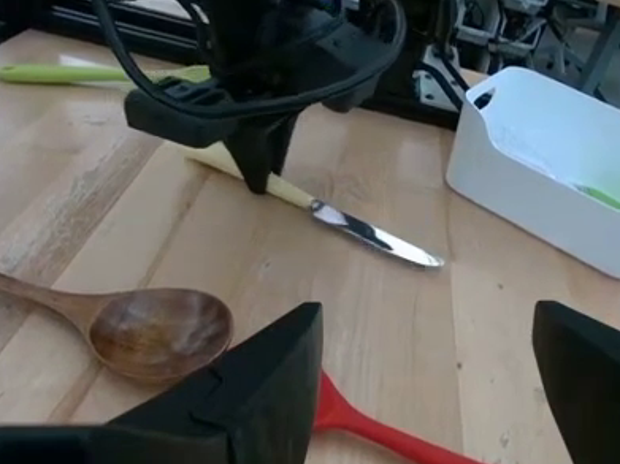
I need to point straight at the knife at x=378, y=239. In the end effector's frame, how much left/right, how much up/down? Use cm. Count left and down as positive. (+1.1, +7.8)
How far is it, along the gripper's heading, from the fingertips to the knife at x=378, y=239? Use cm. 24.8
